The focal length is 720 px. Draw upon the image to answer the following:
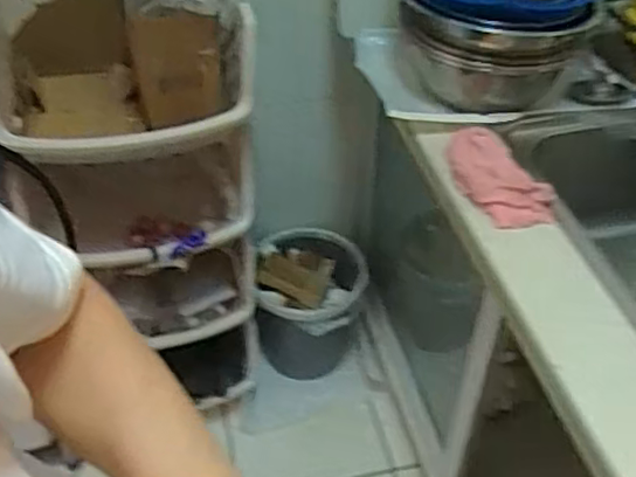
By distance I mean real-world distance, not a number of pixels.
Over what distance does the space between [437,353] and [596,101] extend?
76.8 centimetres

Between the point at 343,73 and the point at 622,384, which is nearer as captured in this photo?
the point at 622,384

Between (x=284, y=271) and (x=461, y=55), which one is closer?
(x=461, y=55)

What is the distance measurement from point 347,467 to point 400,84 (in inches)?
31.59

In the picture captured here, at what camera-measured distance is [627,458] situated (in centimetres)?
63.3

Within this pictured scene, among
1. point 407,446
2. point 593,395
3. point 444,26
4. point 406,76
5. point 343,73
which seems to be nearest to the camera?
point 593,395

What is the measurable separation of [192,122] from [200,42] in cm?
10.9

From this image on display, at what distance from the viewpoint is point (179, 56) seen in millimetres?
992

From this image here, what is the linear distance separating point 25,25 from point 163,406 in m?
0.893

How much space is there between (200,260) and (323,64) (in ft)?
1.347

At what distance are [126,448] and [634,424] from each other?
49.9 centimetres

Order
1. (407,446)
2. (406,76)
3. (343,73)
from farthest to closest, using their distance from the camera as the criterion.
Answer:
1. (407,446)
2. (343,73)
3. (406,76)

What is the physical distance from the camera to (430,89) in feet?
3.393

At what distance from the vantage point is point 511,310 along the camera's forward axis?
30.22 inches

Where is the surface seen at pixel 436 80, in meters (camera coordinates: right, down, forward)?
(0.166, -0.222, 1.011)

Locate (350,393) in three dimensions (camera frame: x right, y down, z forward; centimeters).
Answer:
(6.8, 32.9, 153.8)

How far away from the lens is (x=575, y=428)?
2.154 feet

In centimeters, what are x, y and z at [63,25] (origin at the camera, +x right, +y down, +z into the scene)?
(-37.7, -31.7, 107.8)

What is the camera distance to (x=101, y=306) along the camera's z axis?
0.389m

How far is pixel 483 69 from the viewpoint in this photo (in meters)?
0.934

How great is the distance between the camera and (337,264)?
1557 mm

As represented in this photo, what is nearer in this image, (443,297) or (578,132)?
(578,132)

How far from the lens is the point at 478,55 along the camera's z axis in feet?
3.048
